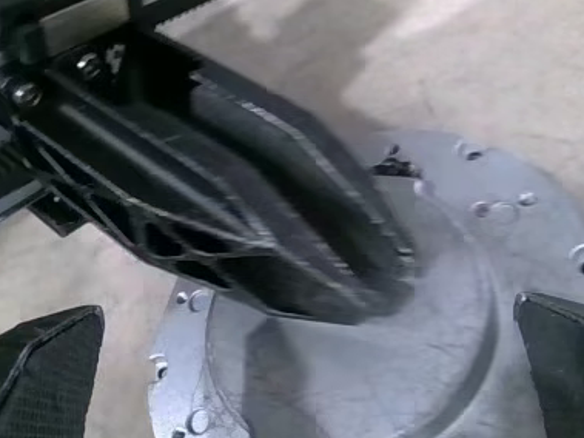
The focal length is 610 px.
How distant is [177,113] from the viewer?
12.6 centimetres

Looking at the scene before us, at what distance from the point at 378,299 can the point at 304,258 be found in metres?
0.018

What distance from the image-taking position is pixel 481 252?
12.2 cm

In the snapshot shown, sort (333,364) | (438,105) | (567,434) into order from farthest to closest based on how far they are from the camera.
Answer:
1. (438,105)
2. (333,364)
3. (567,434)

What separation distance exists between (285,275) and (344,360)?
2.7 centimetres

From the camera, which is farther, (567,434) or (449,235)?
(449,235)

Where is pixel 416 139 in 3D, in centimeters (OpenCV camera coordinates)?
(2.9, -1.8, 14.6)

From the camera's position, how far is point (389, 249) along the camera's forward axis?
10.7 centimetres

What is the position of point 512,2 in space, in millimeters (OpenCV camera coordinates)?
(70, -68, 202)

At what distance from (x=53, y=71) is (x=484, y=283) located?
0.090m

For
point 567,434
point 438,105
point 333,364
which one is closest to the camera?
point 567,434

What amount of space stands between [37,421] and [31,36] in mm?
70

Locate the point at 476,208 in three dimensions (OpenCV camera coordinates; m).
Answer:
(0.039, -0.002, 0.131)

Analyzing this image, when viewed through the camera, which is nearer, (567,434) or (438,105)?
(567,434)

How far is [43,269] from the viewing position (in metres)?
0.210

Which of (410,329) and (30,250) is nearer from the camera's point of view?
(410,329)

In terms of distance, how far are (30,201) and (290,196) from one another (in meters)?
0.060

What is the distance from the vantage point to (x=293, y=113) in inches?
4.40

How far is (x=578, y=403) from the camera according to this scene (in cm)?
8.3

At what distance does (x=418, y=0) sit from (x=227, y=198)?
15.3 centimetres

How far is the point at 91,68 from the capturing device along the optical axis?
11.8 cm

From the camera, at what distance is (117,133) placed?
0.340 ft

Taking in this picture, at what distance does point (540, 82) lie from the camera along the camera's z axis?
0.181 meters
